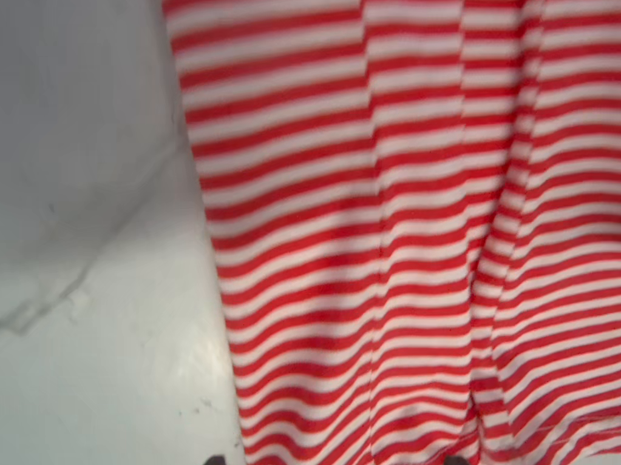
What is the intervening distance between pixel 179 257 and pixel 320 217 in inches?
1.98

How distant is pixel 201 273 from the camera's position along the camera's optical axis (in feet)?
0.487

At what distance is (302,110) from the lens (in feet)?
0.432

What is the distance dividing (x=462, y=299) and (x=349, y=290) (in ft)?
0.160

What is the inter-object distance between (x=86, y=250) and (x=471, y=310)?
14.7cm

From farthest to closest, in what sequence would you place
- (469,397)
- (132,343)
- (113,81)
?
(469,397), (132,343), (113,81)

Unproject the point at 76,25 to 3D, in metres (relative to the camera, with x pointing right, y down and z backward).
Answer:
(-0.065, -0.054, -0.123)

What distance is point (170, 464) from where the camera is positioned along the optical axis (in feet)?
0.539

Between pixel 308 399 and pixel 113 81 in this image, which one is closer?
pixel 113 81

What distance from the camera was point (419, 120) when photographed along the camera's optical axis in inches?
5.48

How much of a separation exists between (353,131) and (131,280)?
0.088 meters

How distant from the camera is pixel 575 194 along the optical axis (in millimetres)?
163

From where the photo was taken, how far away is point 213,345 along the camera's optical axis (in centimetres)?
15.6

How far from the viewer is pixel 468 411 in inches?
7.20

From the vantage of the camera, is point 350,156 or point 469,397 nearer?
point 350,156

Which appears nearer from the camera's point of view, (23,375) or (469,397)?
(23,375)

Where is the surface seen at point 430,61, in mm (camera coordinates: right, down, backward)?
(40, -53, -136)

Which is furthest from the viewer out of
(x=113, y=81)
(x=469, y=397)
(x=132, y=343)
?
(x=469, y=397)

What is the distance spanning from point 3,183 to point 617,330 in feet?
0.827

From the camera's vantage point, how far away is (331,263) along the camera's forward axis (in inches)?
5.69

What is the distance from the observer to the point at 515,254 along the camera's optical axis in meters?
0.162

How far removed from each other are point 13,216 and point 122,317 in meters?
0.043

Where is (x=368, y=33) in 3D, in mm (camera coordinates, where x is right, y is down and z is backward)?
(19, -58, -130)
